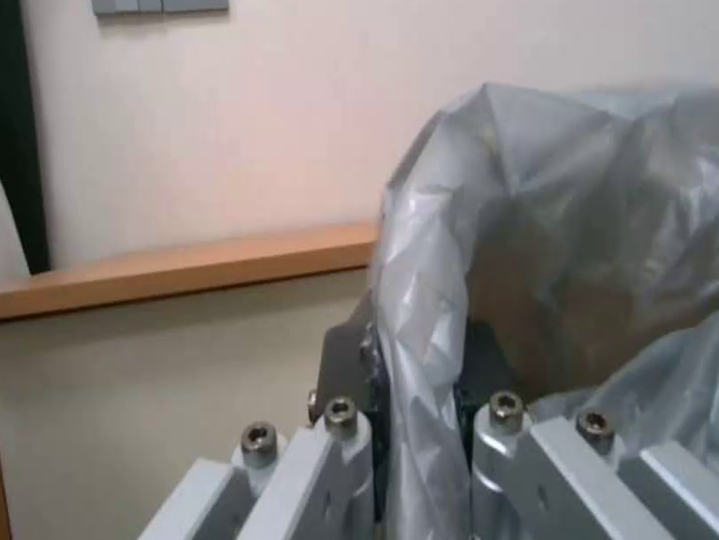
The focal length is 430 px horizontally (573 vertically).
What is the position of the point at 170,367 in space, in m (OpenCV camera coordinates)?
(-0.143, 0.056, 0.325)

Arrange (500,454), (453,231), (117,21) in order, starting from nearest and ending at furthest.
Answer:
(500,454) → (453,231) → (117,21)

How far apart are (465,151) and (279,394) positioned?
25.5 cm

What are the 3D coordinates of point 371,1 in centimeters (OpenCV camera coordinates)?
(1.9, -29.5, 63.3)

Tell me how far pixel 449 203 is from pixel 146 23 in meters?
0.621

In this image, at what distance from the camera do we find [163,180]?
24.09 inches

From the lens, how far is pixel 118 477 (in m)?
0.325

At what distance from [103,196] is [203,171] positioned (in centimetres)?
13.7

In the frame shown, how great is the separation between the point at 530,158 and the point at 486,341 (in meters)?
0.043

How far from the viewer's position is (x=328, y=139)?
2.108 ft

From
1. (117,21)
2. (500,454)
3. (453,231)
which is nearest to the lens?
(500,454)

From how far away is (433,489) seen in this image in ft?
0.314

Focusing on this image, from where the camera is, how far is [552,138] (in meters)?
0.130

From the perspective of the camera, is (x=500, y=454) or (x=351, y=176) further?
(x=351, y=176)

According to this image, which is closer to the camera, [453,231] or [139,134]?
[453,231]

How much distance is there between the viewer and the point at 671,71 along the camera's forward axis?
2.245ft

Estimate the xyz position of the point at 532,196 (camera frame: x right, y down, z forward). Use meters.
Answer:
(0.054, -0.017, 0.131)

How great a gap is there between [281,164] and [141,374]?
36.3 centimetres

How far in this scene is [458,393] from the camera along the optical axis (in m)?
0.104

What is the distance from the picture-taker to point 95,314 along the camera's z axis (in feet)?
1.023

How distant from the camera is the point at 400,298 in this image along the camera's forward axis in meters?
0.113

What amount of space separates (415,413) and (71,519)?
13.35 inches

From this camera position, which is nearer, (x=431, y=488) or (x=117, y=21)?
(x=431, y=488)
